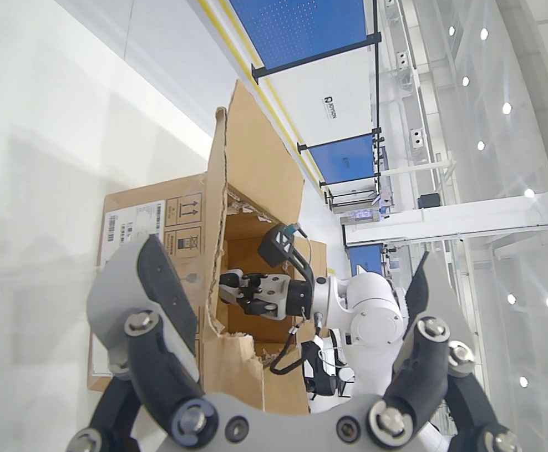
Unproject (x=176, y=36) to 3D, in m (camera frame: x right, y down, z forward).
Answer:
(-0.552, -1.069, 1.556)

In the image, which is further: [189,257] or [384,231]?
[384,231]

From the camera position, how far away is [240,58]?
227.3 centimetres

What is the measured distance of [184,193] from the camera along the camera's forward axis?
30.6 cm

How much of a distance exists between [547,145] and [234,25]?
218.01 inches

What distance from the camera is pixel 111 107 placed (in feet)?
1.27

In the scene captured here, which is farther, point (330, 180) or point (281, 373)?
point (330, 180)

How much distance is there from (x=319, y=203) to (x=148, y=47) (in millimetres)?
3830

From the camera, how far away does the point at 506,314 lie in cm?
523.1

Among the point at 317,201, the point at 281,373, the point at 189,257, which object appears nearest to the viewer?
the point at 189,257

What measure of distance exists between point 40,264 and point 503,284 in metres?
7.50

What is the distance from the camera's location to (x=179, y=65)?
155.1cm

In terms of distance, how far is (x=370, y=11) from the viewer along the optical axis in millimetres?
2003

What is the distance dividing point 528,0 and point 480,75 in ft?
5.01

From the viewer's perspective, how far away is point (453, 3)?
5603 millimetres

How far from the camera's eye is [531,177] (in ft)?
14.53

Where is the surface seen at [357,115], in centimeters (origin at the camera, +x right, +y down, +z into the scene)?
(96.9, -128.4, 308.0)

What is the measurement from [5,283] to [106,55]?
1.076 ft

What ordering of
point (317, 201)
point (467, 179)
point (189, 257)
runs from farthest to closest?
point (467, 179) > point (317, 201) > point (189, 257)

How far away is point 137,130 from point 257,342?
0.44 m

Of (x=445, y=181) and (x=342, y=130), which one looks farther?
(x=445, y=181)

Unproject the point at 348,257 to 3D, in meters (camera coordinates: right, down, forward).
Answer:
(1.888, 0.802, 6.604)

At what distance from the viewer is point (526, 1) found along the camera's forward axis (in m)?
4.32
